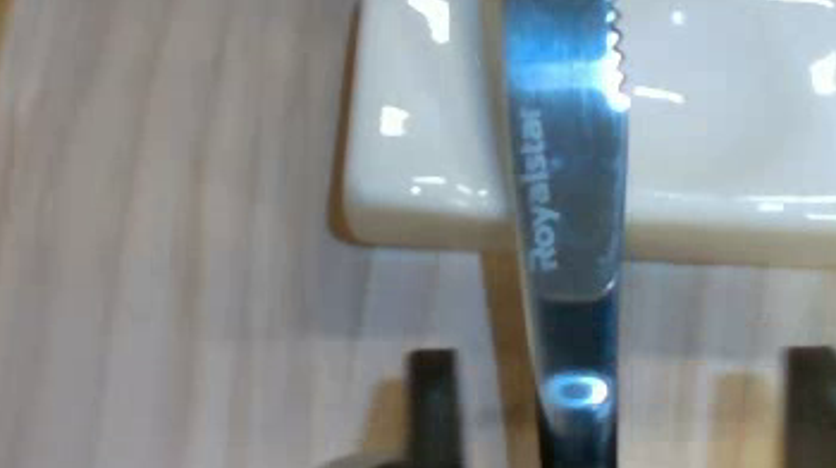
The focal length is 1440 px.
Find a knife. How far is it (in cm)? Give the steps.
Location: (562, 60)
Edges: (507, 144), (624, 141)
Size in the image = √((624 - 507)² + (144 - 141)²) = 117 px
Actual size ≈ 1.7 cm
Distance from the camera = focal length × actual size / size in the image = 1440 × 1.7 / 117 = 20.9 cm
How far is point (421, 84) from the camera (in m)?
0.222
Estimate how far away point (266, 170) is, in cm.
24.2
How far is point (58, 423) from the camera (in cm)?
23.6
